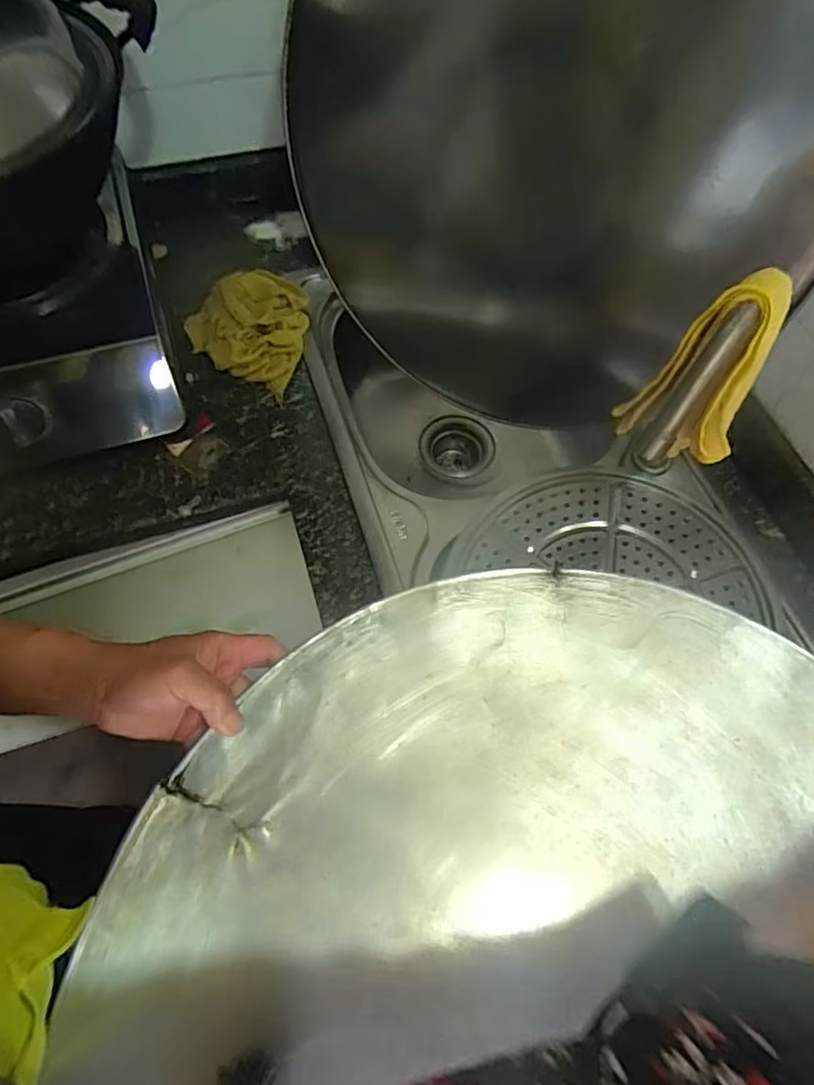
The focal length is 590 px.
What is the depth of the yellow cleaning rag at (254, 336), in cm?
70.7
